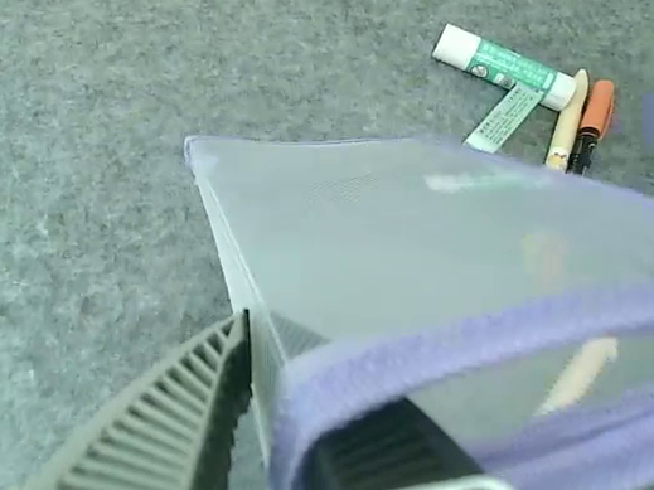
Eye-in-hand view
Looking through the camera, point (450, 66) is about 342 mm away.
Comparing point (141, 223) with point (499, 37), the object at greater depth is point (499, 37).
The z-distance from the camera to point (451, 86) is 335 mm.
